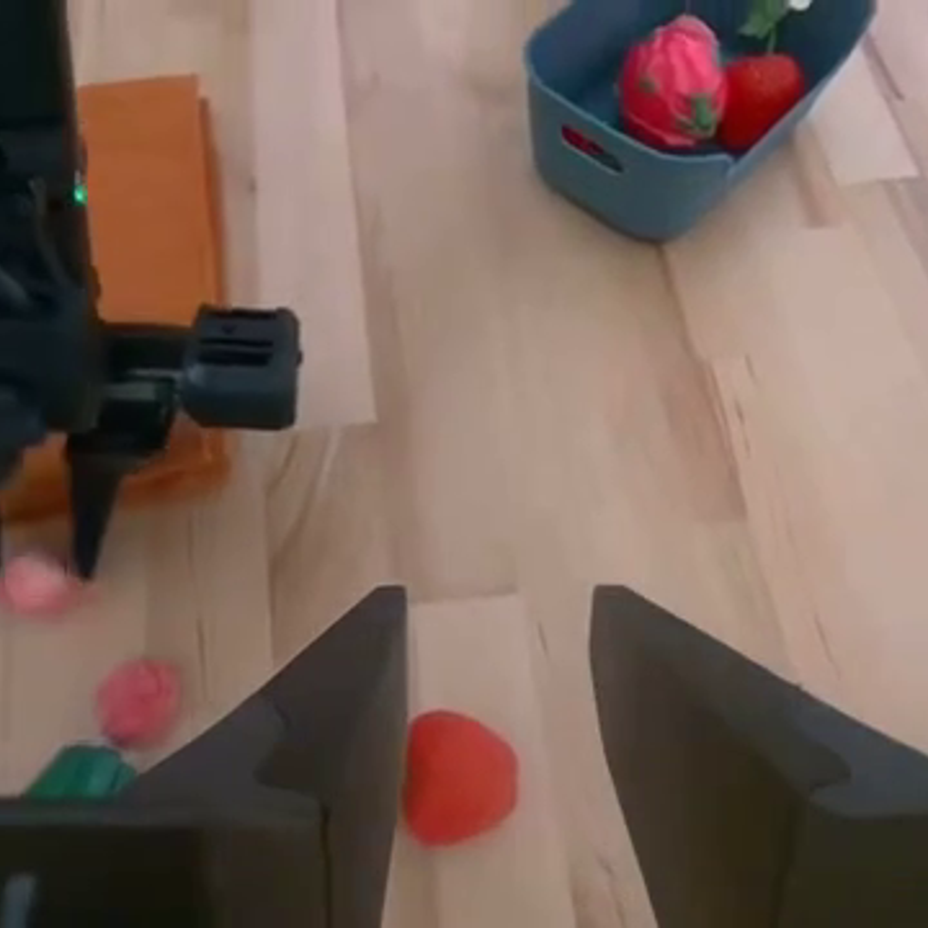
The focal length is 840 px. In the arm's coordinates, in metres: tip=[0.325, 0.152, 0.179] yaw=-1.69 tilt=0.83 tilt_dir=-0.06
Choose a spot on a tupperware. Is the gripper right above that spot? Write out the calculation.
Tupperware: at (632, 192)
Going straight down, the gripper lands at: (499, 779)
Offset right in the picture: about 0.065 m
Offset up in the picture: about 0.235 m
Picture right, in the arm's axes = (cos(yaw), sin(yaw)) = (cos(-1.69), sin(-1.69)) = (-0.119, -0.993)
Picture up, in the arm's axes = (-sin(yaw), cos(yaw)) = (0.993, -0.119)
Move = offset right * picture right + offset up * picture up = 0.065 * (-0.119, -0.993) + 0.235 * (0.993, -0.119) = (0.226, -0.093) m
New position = tip + move = (0.325, 0.152) + (0.226, -0.093) = (0.551, 0.059) m
Length of the move = sqrt(0.226^2 + (-0.093)^2) = 0.244 m
Lined up (within 0.02 m)? 0.244 >= 0.02, so no
